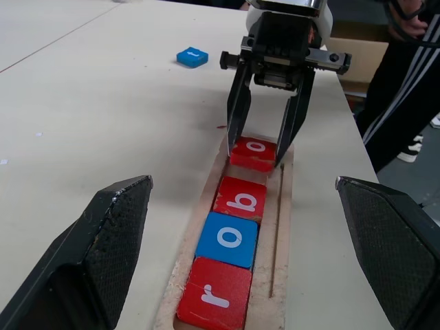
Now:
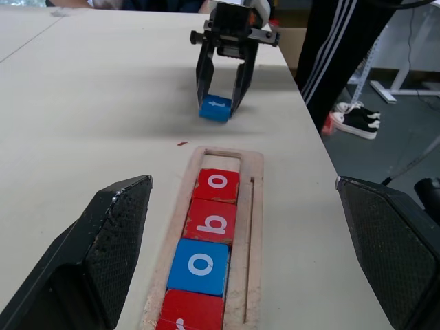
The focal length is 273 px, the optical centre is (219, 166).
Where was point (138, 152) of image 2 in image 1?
[174, 133]
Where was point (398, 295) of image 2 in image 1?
on the gripper
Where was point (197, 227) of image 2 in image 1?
[227, 203]
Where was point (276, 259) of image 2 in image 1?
[305, 243]
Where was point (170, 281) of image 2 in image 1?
[198, 249]
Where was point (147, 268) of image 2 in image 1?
[175, 236]
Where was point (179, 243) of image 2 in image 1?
[209, 215]
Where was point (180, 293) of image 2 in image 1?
[207, 261]
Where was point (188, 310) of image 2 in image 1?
[215, 278]
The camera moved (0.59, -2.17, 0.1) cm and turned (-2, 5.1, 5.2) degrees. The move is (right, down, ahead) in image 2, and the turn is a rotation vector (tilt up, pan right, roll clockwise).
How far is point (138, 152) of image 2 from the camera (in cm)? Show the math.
Match in image 1: (174, 133)
Lens distortion: small
Corrected for the turn = (174, 133) rotated by (2, -5.1, -5.2) degrees = (145, 128)
Parallax in y = 128 − 152 = -24 px
Pixels from centre = 128 − 166 = -38 px
Depth = (focal length × move down − pixels from centre × move ahead) ÷ parallax = (273 × (-2.17) − (-38) × 0.1) ÷ (-24) = (-592.41 − (-3.8)) ÷ (-24) = -588.61 ÷ (-24) = 24.5 cm
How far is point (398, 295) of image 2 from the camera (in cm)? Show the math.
Match in image 1: it moves with the camera, so can't triangulate
Depth by eye ≈ 6.8 cm
